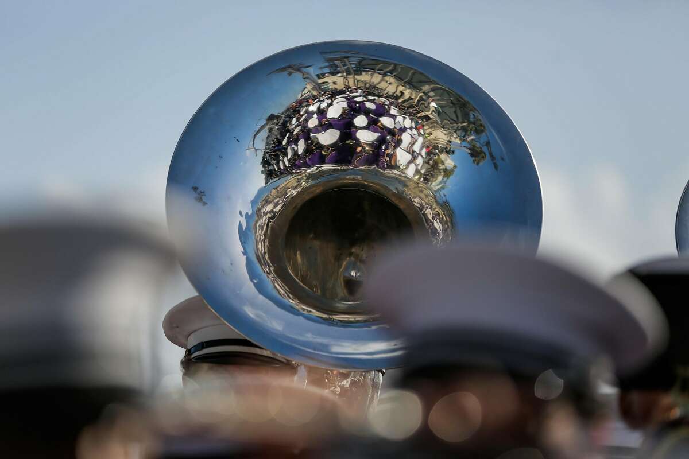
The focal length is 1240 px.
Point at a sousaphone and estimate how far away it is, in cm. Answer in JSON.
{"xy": [337, 190], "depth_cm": 218.2}
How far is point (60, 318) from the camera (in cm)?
131.1
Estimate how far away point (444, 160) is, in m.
2.098
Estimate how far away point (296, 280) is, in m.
2.114
